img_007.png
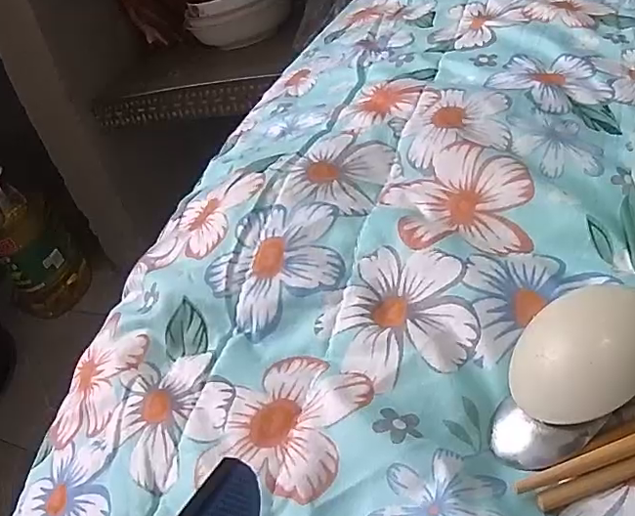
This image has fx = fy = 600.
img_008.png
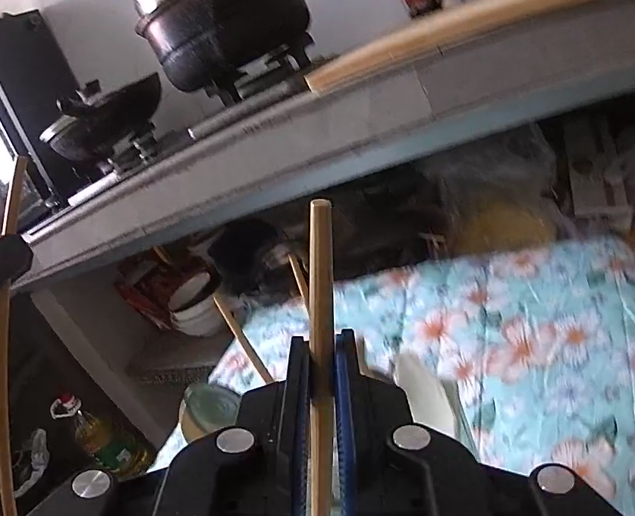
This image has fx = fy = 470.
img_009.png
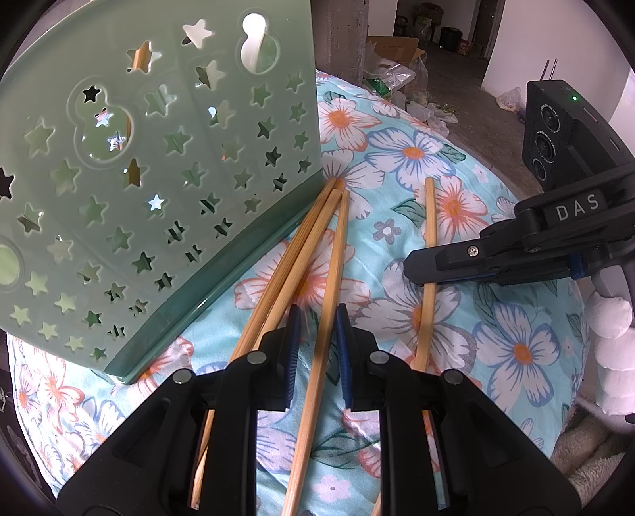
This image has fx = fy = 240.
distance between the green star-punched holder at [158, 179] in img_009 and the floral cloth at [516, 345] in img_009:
19.8 cm
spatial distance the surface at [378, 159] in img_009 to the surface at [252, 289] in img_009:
12.8 cm
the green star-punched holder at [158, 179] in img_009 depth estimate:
6.9 cm
